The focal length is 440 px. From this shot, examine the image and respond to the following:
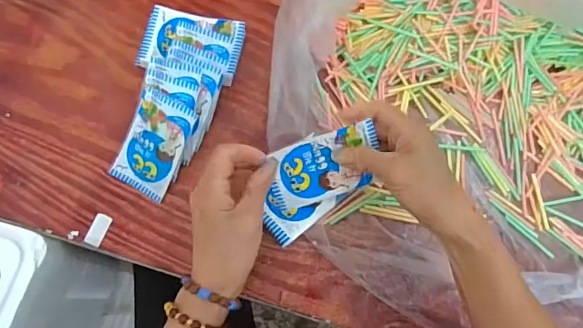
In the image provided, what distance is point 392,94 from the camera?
505mm

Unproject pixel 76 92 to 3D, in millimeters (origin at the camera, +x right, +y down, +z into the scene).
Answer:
(-243, -81, 501)

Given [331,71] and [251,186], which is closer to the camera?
[251,186]

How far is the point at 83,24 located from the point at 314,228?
0.36 meters

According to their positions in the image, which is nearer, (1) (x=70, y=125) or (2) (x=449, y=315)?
(2) (x=449, y=315)

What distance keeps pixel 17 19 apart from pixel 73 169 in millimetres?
205

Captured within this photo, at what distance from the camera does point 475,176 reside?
19.11 inches

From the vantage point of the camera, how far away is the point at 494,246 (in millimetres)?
344

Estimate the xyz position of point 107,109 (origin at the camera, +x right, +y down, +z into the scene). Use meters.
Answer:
(-0.208, -0.061, 0.501)

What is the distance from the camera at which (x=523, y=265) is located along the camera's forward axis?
1.507 feet

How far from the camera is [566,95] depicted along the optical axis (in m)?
0.50

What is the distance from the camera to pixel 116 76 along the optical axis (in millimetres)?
507

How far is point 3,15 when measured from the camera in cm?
53.3

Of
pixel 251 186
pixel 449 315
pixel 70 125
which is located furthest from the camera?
pixel 70 125

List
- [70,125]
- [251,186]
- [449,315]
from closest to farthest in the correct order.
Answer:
1. [251,186]
2. [449,315]
3. [70,125]

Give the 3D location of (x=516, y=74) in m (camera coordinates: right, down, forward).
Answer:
(0.259, -0.103, 0.509)

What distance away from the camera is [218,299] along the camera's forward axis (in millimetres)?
354

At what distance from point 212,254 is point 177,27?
0.847 feet

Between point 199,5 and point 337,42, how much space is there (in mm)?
177

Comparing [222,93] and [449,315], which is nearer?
[449,315]

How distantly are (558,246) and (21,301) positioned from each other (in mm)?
543

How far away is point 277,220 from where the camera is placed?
0.45 m

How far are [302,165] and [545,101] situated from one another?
11.95 inches
